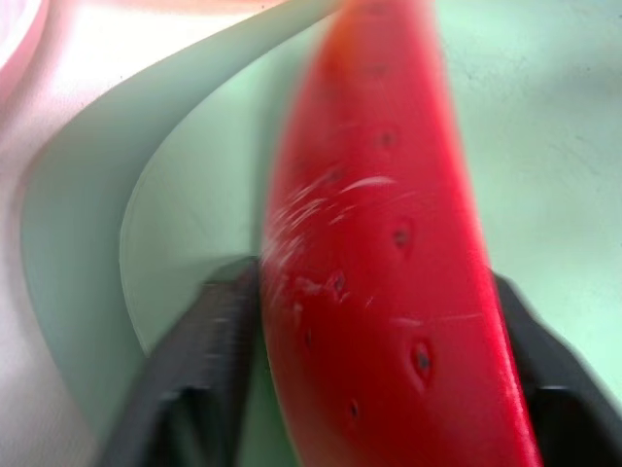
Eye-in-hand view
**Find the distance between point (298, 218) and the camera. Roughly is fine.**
9 cm.

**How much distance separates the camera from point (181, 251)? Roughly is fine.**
Around 10 cm.

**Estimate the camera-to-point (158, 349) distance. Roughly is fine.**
Approximately 7 cm.

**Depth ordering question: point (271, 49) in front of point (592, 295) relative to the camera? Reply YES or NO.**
NO

